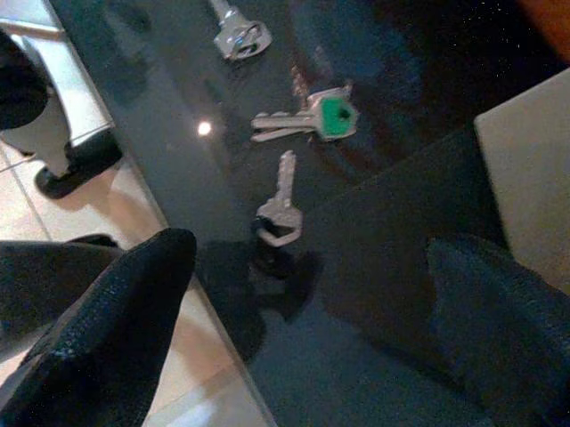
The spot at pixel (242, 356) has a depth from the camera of 177 mm.
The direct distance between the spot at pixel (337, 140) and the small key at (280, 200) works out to 46 mm.
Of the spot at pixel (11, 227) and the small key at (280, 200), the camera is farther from the spot at pixel (11, 227).
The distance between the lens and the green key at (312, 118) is 188 mm.
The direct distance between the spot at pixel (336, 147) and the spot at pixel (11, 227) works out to 862 mm.
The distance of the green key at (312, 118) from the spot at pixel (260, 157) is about 34 mm.
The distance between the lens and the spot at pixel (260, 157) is 187 mm.
